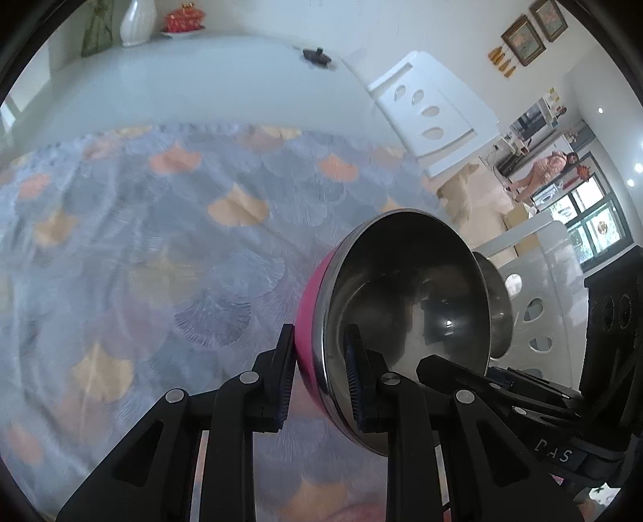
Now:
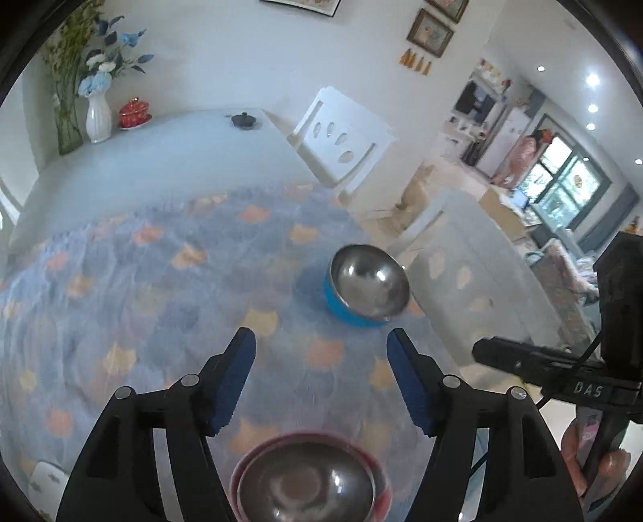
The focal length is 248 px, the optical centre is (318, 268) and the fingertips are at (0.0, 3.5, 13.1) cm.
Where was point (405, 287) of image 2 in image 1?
[508, 317]
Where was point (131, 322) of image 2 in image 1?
[126, 309]
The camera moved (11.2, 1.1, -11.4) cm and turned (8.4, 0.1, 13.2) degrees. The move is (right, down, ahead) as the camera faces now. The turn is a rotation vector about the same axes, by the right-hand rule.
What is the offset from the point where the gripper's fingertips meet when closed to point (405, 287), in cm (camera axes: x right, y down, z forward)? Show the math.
Same point in image 1: (508, 317)
Lens distortion: too large to triangulate
Estimated depth ≈ 32.8 cm
Right of the camera ≈ 12.0 cm
Down from the camera ≈ 2.6 cm
From the fingertips = (right, down, depth) − fingertips = (12.0, 2.6, 32.8) − (0.0, 3.5, 13.1) = (12.0, -0.9, 19.7) cm
Between the fingers? no
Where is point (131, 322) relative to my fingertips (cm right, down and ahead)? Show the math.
Same point in image 1: (126, 309)
Lens distortion: noticeable, but triangulation still works here
Without the rotation = (126, 309) rotated by (-8.4, -0.1, -13.2) degrees = (135, 393)
Parallax in y = 393 − 322 = 71 px
Pixels from centre = 393 − 268 = 125 px
Depth = (focal length × move down − pixels from centre × move ahead) ÷ parallax = (248 × 1.1 − 125 × (-11.4)) ÷ 71 = (272.8 − (-1425)) ÷ 71 = 1697.8 ÷ 71 = 23.9 cm
Right of the camera ≈ -23.5 cm
Down from the camera ≈ 6.7 cm
From the fingertips = (right, down, depth) − fingertips = (-23.5, 6.7, 23.9) − (0.0, 3.5, 13.1) = (-23.5, 3.2, 10.8) cm
Between the fingers? no
